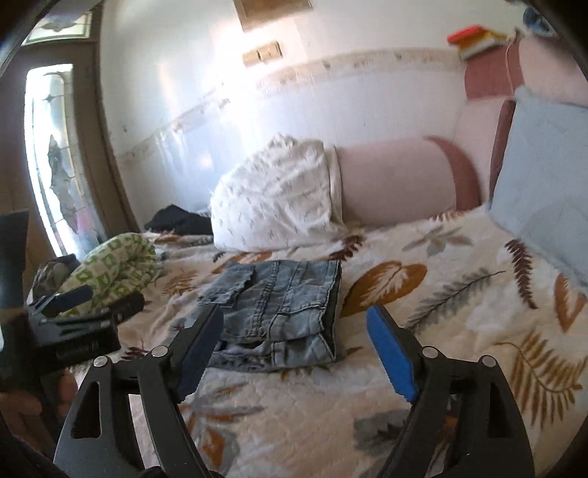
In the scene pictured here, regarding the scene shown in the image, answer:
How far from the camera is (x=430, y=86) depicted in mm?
591

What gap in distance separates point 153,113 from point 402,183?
1.251 m

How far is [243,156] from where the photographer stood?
3.029 ft

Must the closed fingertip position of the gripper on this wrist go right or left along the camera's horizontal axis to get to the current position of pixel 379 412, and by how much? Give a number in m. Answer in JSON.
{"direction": "right", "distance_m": 0.087}

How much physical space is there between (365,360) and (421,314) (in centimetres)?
11.2

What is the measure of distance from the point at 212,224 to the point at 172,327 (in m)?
0.367

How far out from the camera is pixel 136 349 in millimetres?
319

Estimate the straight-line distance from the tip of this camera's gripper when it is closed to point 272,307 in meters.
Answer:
0.180

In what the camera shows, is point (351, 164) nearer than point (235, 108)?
Yes

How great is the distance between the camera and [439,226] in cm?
47.9

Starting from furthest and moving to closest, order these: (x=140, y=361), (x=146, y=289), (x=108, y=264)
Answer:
(x=146, y=289) > (x=108, y=264) > (x=140, y=361)

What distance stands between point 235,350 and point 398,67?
3.279 feet

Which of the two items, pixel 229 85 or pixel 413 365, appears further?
pixel 229 85

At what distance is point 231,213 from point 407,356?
0.608 m

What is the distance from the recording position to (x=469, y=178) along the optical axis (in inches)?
19.44

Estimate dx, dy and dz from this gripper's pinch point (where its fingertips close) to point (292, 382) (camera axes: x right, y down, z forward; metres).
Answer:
(-0.001, 0.128, 0.107)

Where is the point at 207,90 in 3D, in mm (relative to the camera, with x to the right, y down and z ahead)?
(-393, -713, 805)

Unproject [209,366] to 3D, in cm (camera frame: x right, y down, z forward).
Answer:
(-12.0, 17.5, 27.7)

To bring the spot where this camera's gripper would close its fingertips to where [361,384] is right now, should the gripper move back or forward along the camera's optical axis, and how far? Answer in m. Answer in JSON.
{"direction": "forward", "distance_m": 0.081}

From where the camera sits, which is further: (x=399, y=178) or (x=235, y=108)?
(x=235, y=108)

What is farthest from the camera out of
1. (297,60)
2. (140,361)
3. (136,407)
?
(297,60)

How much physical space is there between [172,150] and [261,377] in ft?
3.763

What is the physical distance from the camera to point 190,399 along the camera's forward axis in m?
0.225

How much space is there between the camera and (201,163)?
0.982m

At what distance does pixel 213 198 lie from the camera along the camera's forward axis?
0.697 metres

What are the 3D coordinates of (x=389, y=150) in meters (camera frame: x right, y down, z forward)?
(0.295, -0.289, 0.598)

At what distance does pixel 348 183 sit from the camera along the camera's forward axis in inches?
23.39
